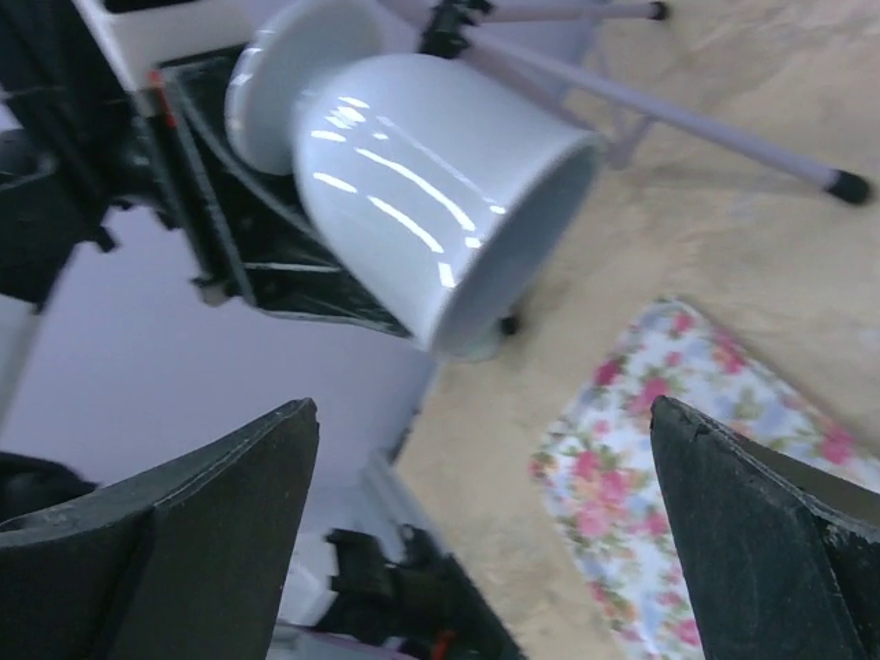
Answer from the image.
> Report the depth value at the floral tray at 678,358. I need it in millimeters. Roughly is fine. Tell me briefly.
The camera is 486 mm from the floral tray at 678,358.
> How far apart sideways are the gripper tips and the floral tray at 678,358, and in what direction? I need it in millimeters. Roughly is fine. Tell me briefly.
It's 160 mm to the right.
